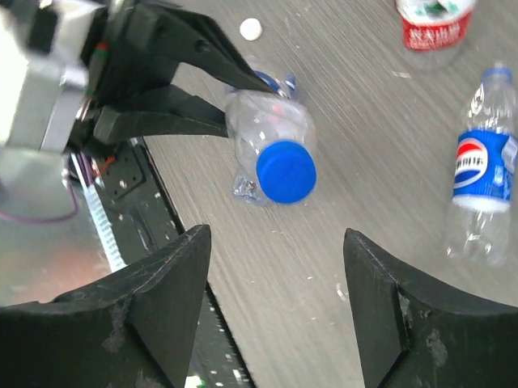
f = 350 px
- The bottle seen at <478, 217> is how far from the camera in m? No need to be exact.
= 0.35
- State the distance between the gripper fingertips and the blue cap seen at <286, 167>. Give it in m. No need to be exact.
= 0.04
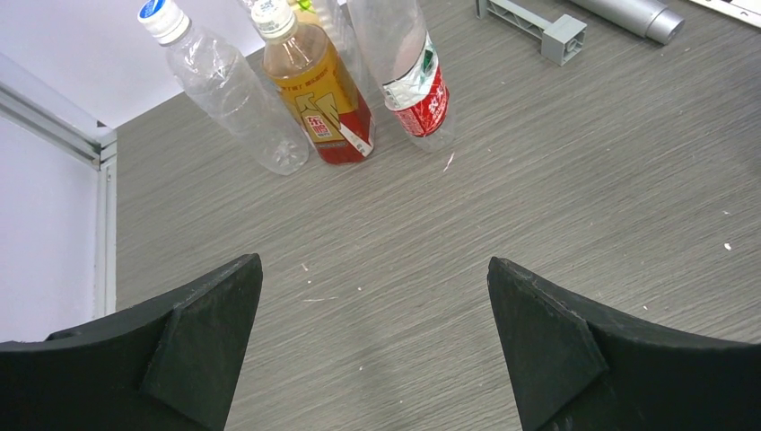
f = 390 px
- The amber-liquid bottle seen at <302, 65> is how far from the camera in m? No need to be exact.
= 0.32
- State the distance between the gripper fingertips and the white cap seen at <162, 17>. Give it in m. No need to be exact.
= 0.27
